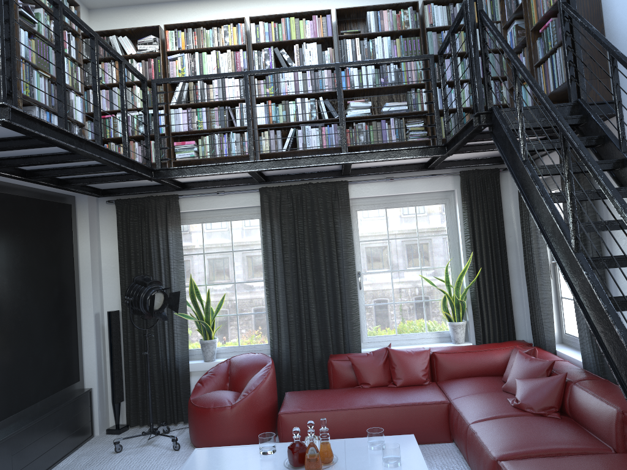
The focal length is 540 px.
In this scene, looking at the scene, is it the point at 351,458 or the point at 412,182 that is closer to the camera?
the point at 351,458

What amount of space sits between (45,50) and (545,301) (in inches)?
191

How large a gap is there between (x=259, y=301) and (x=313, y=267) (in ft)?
2.42

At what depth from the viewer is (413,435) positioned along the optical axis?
13.3 feet

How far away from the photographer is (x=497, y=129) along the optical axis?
3567 mm

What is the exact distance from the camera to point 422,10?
560 cm

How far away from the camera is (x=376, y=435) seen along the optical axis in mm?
3827

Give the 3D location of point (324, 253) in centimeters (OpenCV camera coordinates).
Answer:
(11, 42, 562)

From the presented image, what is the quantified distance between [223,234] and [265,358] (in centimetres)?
146

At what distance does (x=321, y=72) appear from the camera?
559 cm

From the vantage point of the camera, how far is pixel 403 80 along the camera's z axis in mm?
5529

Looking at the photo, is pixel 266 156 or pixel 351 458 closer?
pixel 351 458

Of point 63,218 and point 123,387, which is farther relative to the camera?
point 123,387

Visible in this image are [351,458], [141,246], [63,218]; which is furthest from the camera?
[141,246]

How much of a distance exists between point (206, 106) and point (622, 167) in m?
4.01

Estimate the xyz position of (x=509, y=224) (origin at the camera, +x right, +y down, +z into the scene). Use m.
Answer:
(2.05, 0.12, 5.66)

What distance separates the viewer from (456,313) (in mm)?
5578

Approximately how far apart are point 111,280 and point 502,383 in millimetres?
4029

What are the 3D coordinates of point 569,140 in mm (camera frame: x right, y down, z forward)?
(1174, -334, 2486)

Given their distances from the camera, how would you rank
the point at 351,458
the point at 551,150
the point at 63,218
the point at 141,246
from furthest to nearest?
the point at 141,246 > the point at 63,218 > the point at 351,458 > the point at 551,150

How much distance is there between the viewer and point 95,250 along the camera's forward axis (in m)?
5.69

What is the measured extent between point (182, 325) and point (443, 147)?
3172 mm

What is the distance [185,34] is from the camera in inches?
223
